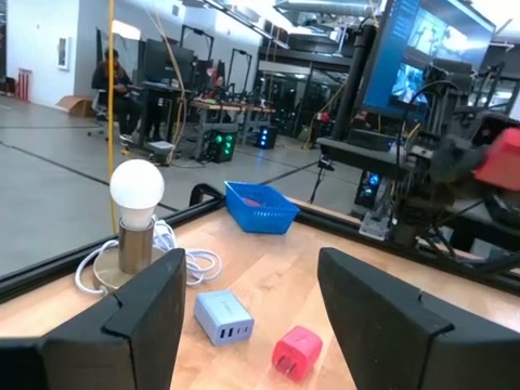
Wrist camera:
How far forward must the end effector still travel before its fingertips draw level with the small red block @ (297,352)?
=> 0.160 metres
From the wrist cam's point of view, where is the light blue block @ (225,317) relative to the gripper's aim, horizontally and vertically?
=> left by 0.003 metres / down by 0.184 metres
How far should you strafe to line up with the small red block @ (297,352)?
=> right by 0.063 metres
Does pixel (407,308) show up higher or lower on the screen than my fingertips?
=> lower
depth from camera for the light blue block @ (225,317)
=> 0.362 metres
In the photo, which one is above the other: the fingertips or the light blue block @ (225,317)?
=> the fingertips
